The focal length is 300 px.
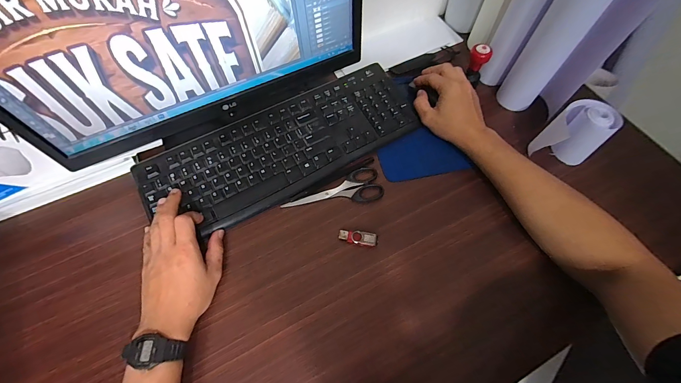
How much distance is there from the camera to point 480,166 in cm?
46.3

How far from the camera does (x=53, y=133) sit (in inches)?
13.85

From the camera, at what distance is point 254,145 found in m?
0.47

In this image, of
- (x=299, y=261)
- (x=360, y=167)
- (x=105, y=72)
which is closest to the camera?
(x=105, y=72)

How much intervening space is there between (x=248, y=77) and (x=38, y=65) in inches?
8.31

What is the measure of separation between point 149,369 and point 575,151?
0.65 m

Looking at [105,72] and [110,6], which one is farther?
[105,72]

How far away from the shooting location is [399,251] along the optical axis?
423mm

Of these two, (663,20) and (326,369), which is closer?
(326,369)

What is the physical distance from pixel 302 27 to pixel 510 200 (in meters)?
0.38

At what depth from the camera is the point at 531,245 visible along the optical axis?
0.43m

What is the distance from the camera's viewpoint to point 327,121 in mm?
494

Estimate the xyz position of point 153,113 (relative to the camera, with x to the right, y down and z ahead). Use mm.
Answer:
(-242, -102, 391)

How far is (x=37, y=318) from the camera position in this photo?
1.241ft

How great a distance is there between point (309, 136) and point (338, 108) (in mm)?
73

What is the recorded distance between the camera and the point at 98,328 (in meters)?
0.39

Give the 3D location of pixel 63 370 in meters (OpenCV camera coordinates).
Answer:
(-0.333, 0.215, 0.363)

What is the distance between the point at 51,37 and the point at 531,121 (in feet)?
2.17

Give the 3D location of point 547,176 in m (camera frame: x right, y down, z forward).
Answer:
(0.290, -0.021, 0.423)

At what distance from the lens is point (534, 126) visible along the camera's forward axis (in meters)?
0.53

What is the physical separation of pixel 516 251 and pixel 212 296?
0.42 m

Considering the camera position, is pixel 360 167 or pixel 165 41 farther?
pixel 360 167

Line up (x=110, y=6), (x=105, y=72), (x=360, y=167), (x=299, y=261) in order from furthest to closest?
(x=360, y=167) > (x=299, y=261) > (x=105, y=72) > (x=110, y=6)
